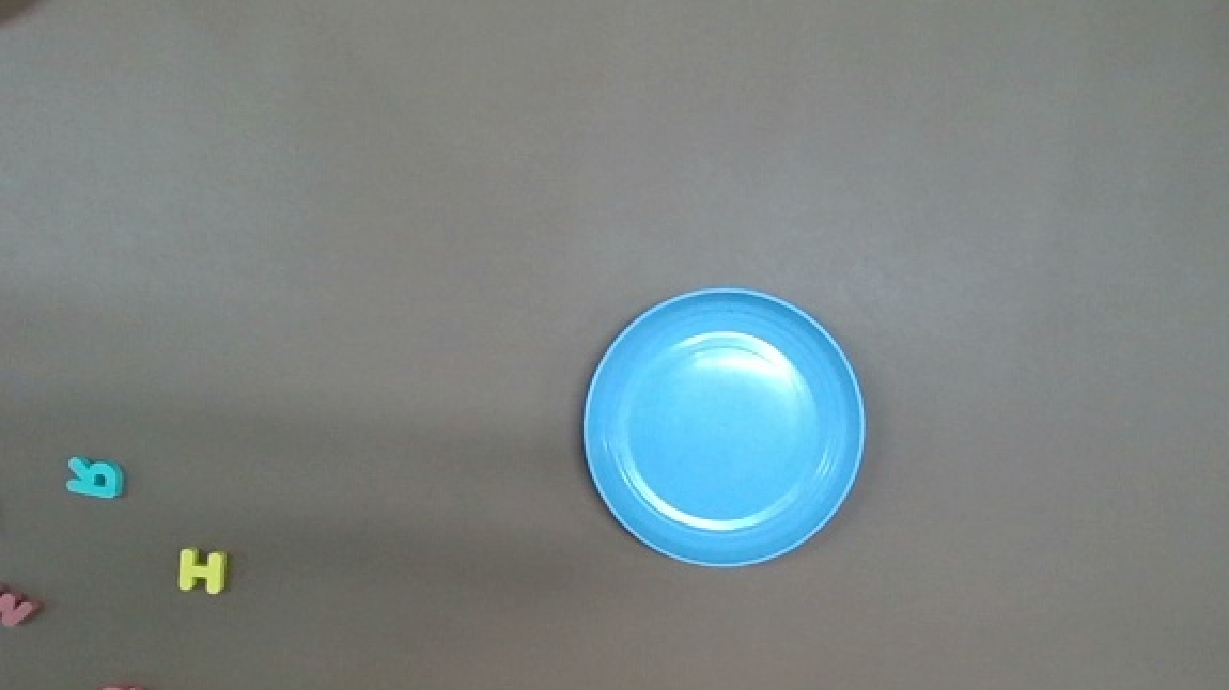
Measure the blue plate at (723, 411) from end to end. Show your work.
Physical size ~ 19.7 cm
Opposite edges: (584, 427), (864, 427)
Apparent size = 864 - 584 = 280 px
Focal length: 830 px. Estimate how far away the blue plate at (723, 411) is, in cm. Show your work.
Distance = focal length * physical size / apparent size = 830 * 19.7 / 280 = 58.4 cm
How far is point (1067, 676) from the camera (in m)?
0.638
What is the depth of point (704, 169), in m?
0.577
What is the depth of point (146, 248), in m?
0.576
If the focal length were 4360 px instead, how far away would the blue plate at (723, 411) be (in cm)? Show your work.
Distance = focal length * physical size / apparent size = 4360 * 19.7 / 280 = 306.8 cm
